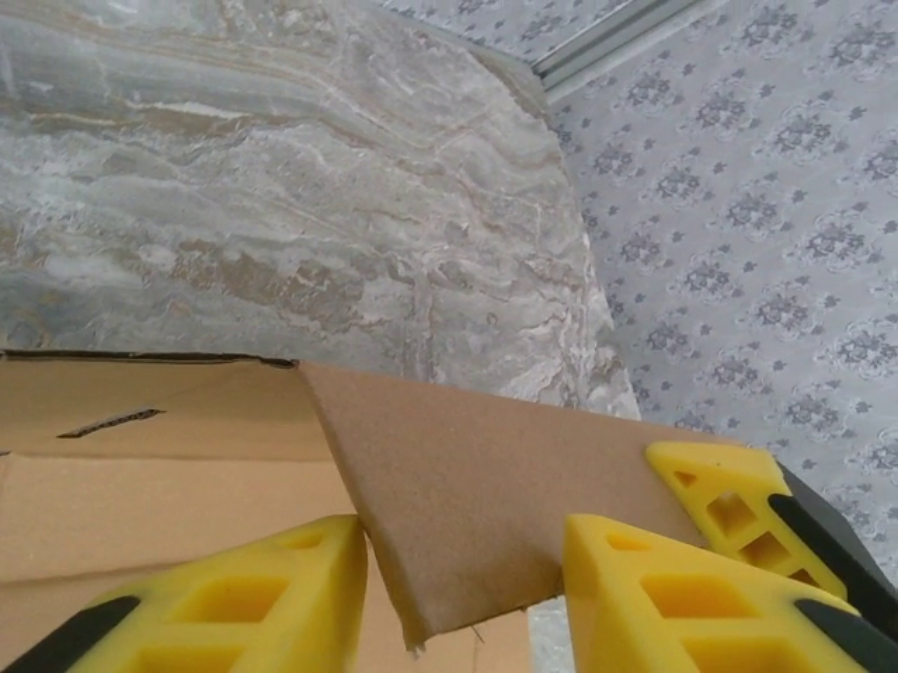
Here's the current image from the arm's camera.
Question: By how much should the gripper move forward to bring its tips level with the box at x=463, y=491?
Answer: 0.5 cm

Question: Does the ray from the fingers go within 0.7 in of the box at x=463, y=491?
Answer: yes

